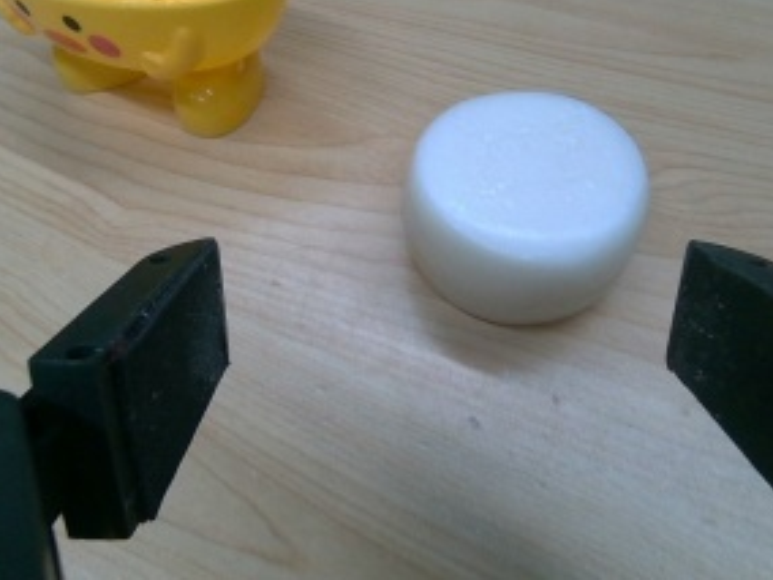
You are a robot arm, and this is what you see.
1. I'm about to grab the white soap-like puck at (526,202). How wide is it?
It measures about 6.1cm.
